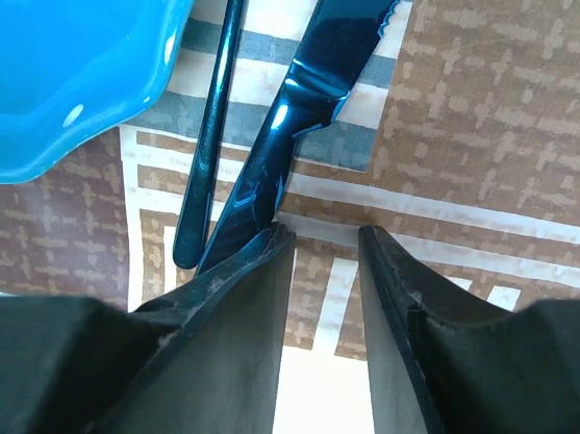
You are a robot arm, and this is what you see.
**Question:** Is the gripper's aim off the blue plate at 96,6 by no more than 4.2 cm?
**Answer:** no

**Question:** Suppose you drive the end effector forward by 0.9 cm. Would you still come up short of the blue plate at 96,6?
**Answer:** yes

